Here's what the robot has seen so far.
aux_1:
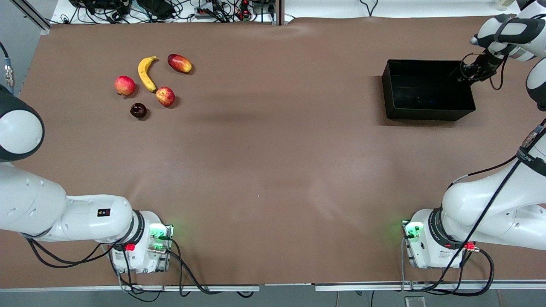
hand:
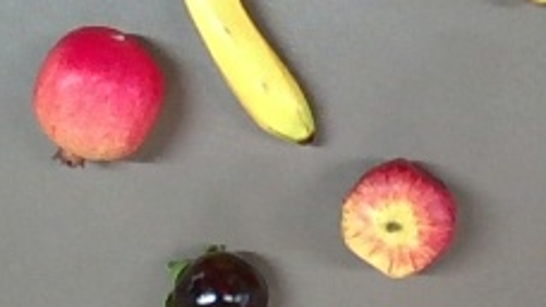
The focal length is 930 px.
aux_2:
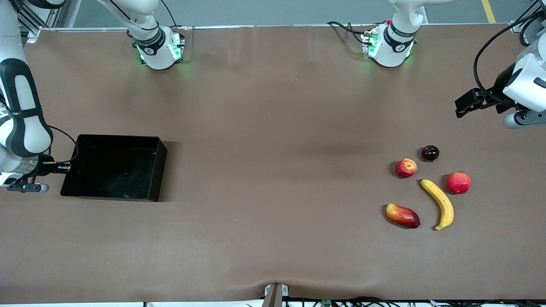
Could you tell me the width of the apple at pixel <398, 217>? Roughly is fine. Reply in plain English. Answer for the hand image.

I'd say 6 centimetres.

